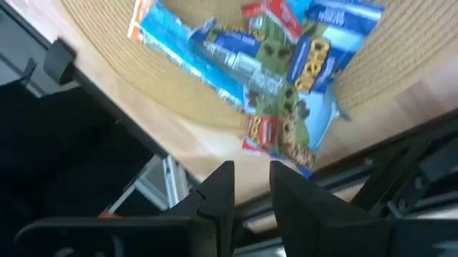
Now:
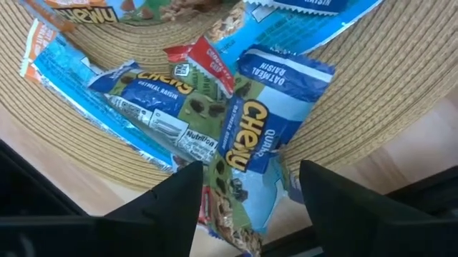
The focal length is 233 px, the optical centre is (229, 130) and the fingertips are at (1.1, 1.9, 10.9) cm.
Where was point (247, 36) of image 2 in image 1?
out of view
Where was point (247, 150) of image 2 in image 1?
[312, 76]
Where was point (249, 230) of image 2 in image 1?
[306, 145]
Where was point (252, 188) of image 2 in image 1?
[313, 107]
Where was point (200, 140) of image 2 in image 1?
[269, 77]
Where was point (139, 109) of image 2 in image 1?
[226, 54]
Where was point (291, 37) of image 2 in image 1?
out of view
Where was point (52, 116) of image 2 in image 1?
[145, 69]
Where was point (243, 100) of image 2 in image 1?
[311, 38]
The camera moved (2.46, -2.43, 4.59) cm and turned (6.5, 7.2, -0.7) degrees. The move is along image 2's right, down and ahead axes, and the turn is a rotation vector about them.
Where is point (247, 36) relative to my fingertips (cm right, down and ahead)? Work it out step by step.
In image 1: out of view, so can't triangulate
Estimated depth ≈ 10.3 cm
Right of the camera = (x - centre x) · depth / focal length = (247 - 229) · 10.3 / 233 = 0.8 cm
Down from the camera = (y - centre y) · depth / focal length = (36 - 130) · 10.3 / 233 = -4.2 cm
From the fingertips = (right, down, depth) - fingertips = (0.8, -4.2, 10.3) - (1.1, 1.9, 10.9) = (-0.3, -6.1, -0.6) cm
Would closing now pinch that exact spot? no
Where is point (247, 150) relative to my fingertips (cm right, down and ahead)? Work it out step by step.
In image 1: (312, 76)
Lens distortion: small
Without the rotation = (312, 76) rotated by (-6.5, -7.2, 0.7) degrees = (279, 105)
Shift in y = 105 - 150 = -45 px
Pixels from centre = 105 - 130 = -25 px
Depth = (focal length · move down - pixels from centre · move ahead) / shift = (233 · (-2.43) - (-25) · 4.59) / (-45) = (-566.19 - (-114.75)) / (-45) = -451.44 / (-45) = 10.0 cm
Right of the camera = (x - centre x) · depth / focal length = (247 - 229) · 10.0 / 233 = 0.8 cm
Down from the camera = (y - centre y) · depth / focal length = (150 - 130) · 10.0 / 233 = 0.9 cm
From the fingertips = (right, down, depth) - fingertips = (0.8, 0.9, 10.0) - (1.1, 1.9, 10.9) = (-0.3, -1.0, -0.9) cm
Would closing now pinch that exact spot? maybe
